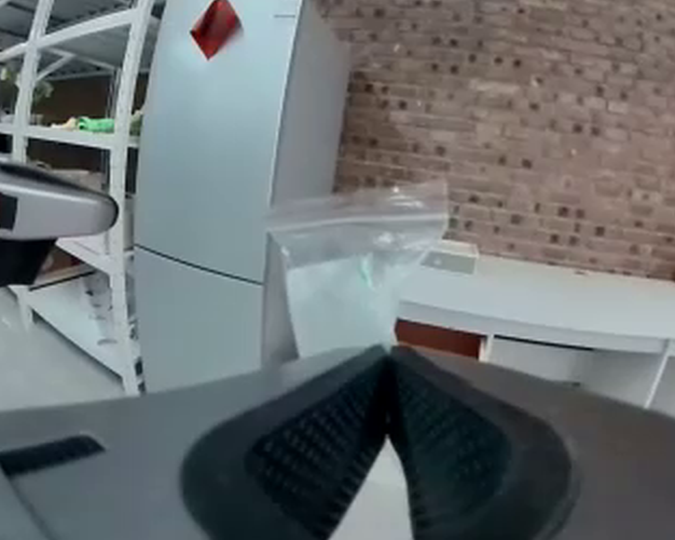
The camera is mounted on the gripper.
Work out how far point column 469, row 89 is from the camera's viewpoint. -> 112.4 cm
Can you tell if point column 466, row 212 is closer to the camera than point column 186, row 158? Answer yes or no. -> No
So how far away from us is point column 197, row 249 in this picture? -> 98.2 cm
